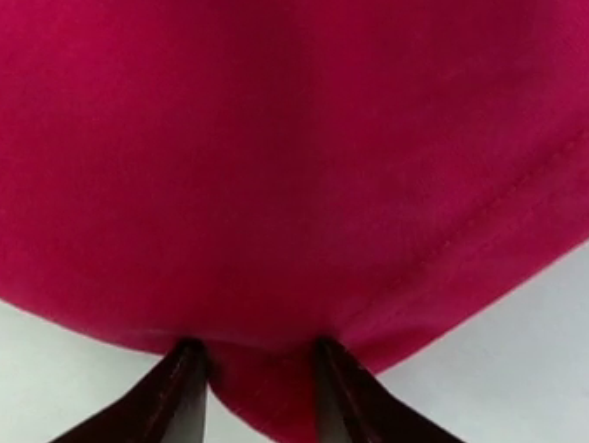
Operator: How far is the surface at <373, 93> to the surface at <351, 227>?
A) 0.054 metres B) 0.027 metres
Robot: B
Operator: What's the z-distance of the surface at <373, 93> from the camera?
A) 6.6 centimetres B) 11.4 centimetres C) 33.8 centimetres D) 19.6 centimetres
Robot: B
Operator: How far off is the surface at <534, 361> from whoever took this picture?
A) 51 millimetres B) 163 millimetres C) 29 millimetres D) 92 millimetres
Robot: B
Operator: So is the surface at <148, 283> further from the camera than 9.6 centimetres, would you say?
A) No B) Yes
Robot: B
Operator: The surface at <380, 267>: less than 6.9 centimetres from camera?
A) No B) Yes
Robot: A
